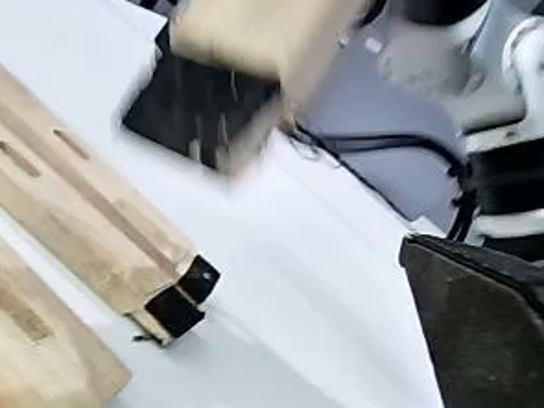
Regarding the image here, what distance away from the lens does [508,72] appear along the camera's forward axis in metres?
0.326

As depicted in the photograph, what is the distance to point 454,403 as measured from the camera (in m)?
0.086

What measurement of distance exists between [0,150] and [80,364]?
143mm

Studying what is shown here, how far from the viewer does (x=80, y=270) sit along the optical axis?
28.8 cm

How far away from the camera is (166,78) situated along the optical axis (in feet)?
0.465

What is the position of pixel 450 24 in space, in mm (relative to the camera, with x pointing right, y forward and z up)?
(88, 293, 89)

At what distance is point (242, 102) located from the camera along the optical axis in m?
0.136

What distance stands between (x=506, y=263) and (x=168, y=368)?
0.239 meters

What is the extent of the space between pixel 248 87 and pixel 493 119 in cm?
24.3

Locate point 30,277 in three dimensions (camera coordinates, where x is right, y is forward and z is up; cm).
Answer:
(-10.2, 22.7, -3.1)

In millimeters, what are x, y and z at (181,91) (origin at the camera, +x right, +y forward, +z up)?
(-23, 140, 29)

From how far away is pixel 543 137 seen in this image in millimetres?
341

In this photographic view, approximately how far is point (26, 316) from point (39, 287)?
0.065 ft

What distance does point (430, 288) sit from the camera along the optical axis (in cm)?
9.4

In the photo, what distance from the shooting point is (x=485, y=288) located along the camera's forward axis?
78mm

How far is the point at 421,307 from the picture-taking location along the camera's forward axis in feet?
0.320
